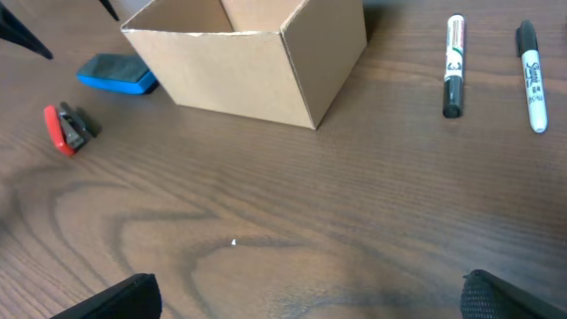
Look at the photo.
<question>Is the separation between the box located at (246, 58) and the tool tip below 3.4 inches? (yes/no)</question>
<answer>No.</answer>
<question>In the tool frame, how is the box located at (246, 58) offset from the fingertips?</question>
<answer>Left by 1.9 inches, up by 2.0 inches and forward by 7.6 inches.</answer>
